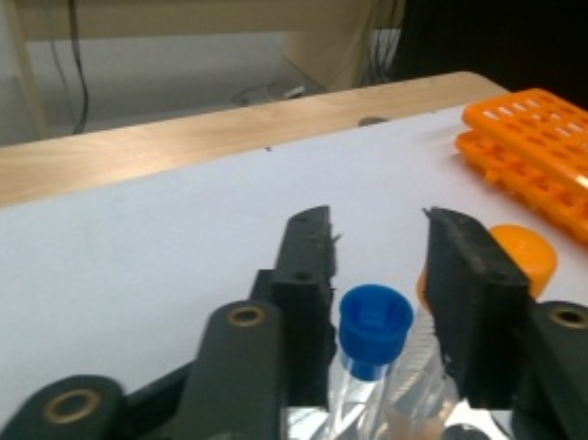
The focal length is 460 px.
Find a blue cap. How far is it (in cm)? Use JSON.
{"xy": [374, 308], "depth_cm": 8.9}
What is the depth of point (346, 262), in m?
0.29
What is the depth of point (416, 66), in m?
1.43
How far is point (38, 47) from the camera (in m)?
1.24
